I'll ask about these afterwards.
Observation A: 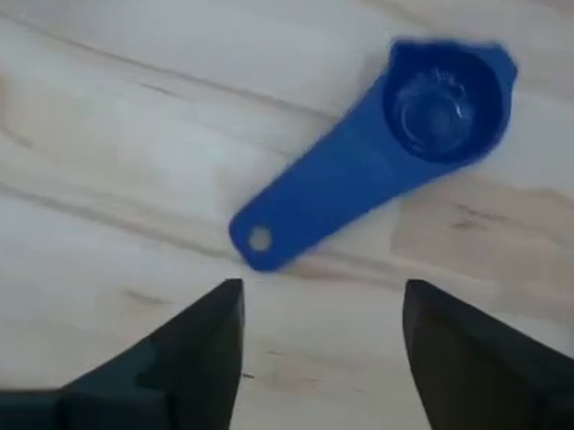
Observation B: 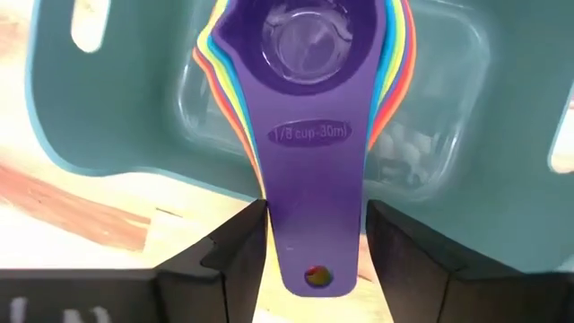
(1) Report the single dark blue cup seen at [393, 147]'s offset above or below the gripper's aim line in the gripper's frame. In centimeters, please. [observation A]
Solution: up: 1.8 centimetres
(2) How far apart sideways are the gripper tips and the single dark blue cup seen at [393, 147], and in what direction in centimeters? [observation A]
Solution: right: 3.4 centimetres
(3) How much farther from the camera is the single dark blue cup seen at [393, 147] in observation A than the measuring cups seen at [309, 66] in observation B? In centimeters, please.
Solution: 10.5 centimetres
